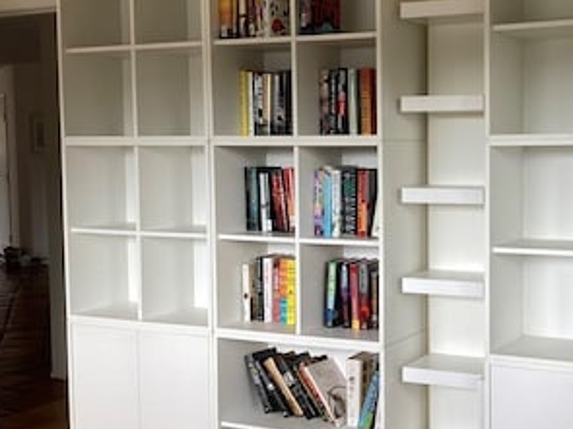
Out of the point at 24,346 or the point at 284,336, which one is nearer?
the point at 284,336

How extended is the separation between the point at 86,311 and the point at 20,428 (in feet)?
4.62

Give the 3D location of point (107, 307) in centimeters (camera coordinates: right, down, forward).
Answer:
(-75, 39, 429)

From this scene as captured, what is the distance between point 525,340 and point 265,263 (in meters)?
1.06

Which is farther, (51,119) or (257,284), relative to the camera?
(51,119)

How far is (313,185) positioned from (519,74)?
87cm

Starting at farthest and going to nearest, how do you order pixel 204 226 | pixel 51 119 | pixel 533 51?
pixel 51 119, pixel 204 226, pixel 533 51

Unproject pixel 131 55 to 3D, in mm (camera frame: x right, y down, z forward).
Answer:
(-614, -638, 4016)

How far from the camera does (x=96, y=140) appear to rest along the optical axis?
4070mm

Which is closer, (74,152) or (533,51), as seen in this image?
(533,51)

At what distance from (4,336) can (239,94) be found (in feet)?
14.9

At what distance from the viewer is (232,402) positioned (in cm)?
387

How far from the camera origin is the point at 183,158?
4171 millimetres

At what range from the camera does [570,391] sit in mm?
3051

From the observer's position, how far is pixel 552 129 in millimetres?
3338

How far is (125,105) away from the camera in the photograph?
4.37 m

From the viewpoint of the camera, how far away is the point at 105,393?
4.12 meters

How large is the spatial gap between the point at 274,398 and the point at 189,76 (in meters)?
1.37

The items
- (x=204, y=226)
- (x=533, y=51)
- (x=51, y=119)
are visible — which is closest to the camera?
(x=533, y=51)

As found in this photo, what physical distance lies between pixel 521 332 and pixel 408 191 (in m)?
0.65

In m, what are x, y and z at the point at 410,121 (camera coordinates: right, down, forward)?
(0.45, -0.34, 3.52)

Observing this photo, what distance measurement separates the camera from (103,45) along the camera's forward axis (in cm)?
422

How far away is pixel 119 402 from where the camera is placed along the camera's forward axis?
13.4 ft
